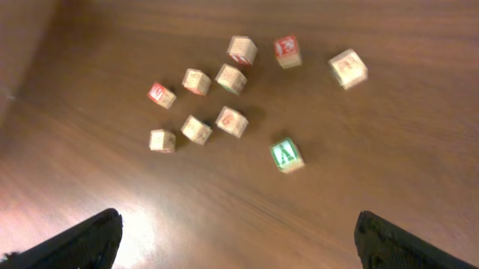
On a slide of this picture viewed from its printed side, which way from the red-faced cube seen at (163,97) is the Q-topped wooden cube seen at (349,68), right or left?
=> right
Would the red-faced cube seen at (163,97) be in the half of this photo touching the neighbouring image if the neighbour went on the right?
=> no
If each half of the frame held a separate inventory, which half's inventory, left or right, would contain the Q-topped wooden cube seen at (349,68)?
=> right
